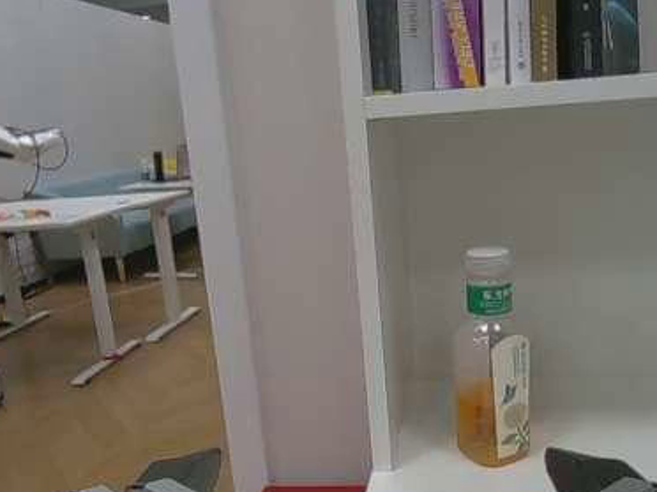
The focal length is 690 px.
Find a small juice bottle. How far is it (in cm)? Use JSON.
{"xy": [490, 353], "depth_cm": 60.8}
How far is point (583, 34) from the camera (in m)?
0.56
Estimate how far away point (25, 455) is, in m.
2.40
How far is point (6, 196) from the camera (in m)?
4.39
